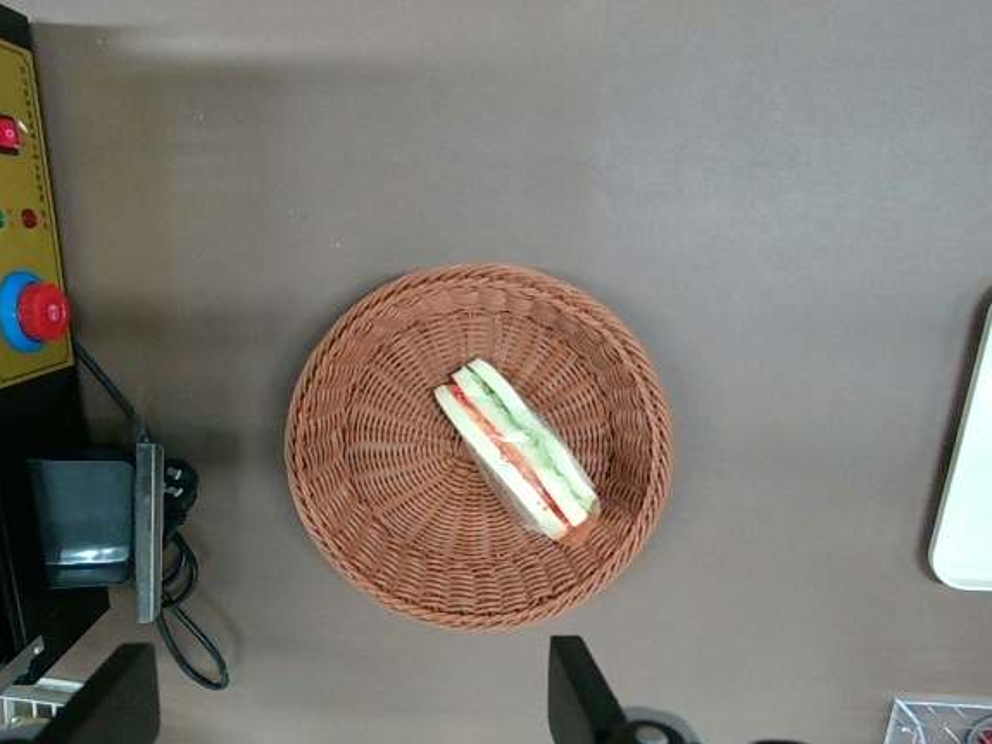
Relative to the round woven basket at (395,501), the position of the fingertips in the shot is lower.
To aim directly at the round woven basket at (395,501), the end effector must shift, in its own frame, down.
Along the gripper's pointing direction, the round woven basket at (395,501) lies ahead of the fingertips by 39.3 cm.
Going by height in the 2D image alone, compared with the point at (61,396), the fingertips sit lower.
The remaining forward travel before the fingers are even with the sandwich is 28.0 cm.
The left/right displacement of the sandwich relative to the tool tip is 8.3 cm right.
